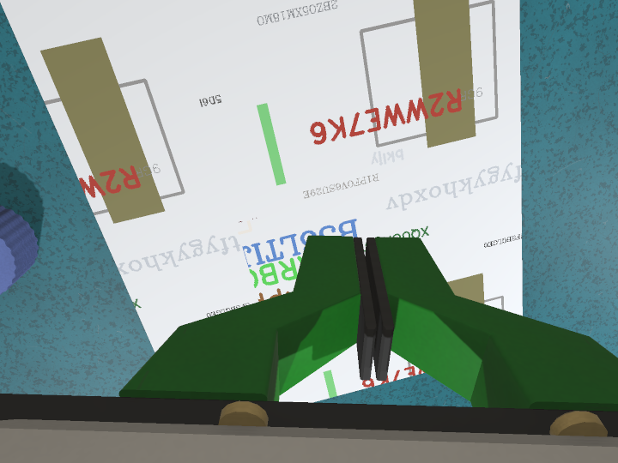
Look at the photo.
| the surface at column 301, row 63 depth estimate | 18.4 centimetres. |
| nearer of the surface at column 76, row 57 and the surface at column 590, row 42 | The surface at column 76, row 57. |
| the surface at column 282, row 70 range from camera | 18.4 centimetres. |
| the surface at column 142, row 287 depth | 21.3 centimetres. |
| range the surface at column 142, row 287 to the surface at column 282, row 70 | 12.6 centimetres. |
